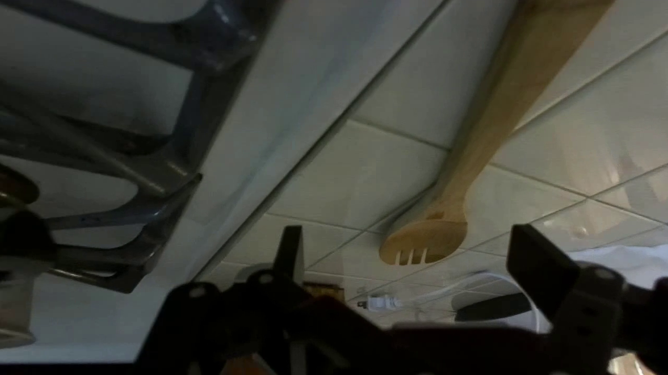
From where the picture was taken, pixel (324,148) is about 0.20 metres away.
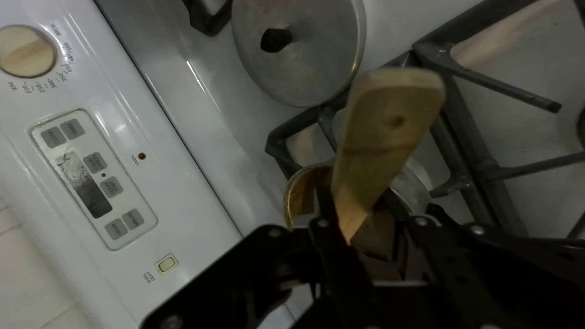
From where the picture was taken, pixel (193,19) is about 0.42 metres away.
